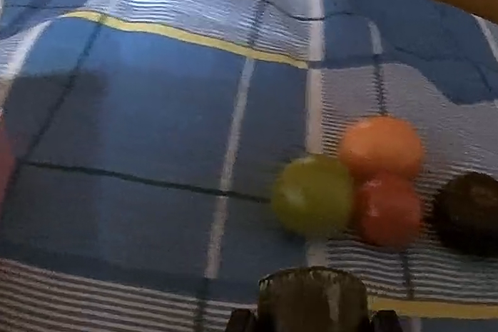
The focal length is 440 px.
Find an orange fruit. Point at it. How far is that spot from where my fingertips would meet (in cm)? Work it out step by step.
Where the fingertips would meet: at (310, 320), depth ≈ 13.1 cm
Orange fruit: at (377, 145), depth ≈ 18.4 cm
Forward = object depth − fingertip depth = 18.4 − 13.1 = 5.3 cm
Right of the fingertips ≈ 2.8 cm
Down from the fingertips ≈ -6.1 cm
Distance = √(forward² + right² + down²) = √(5.3² + 2.8² + (-6.1)²) = 8.6 cm
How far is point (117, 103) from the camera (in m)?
0.200
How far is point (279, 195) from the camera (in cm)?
16.3
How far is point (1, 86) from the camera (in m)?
0.183
